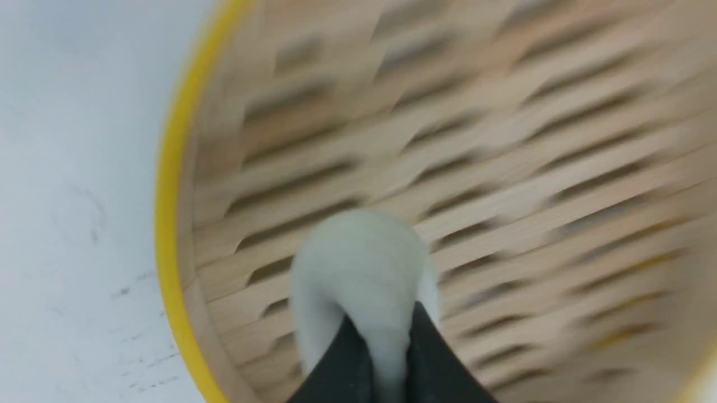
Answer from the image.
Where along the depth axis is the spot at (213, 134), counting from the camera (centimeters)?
approx. 18.9 cm

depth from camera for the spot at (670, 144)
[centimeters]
approx. 22.1 cm

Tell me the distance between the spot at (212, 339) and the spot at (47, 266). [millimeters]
approx. 85 mm

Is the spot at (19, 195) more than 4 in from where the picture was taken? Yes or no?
yes

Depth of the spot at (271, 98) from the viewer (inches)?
approx. 7.5 in

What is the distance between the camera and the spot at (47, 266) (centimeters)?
approx. 21.9 cm

